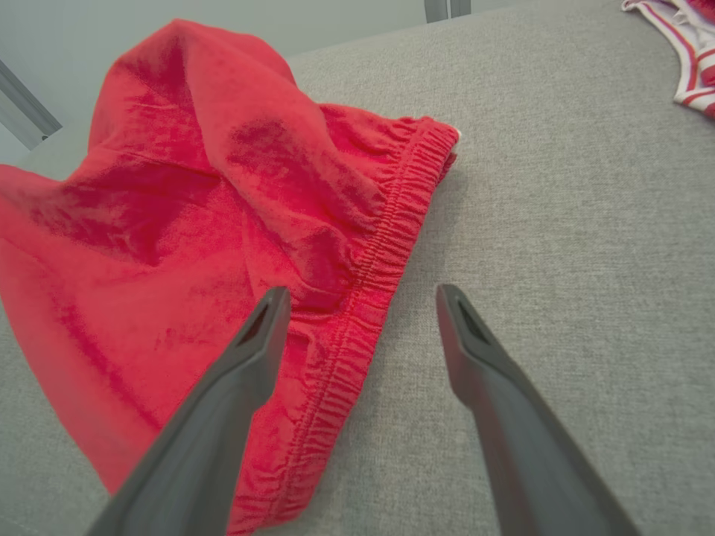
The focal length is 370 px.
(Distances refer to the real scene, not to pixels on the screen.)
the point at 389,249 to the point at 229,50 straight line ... 0.103 metres
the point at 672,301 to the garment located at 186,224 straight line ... 0.214 metres
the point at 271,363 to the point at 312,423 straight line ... 0.051 metres
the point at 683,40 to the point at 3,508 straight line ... 0.480 metres
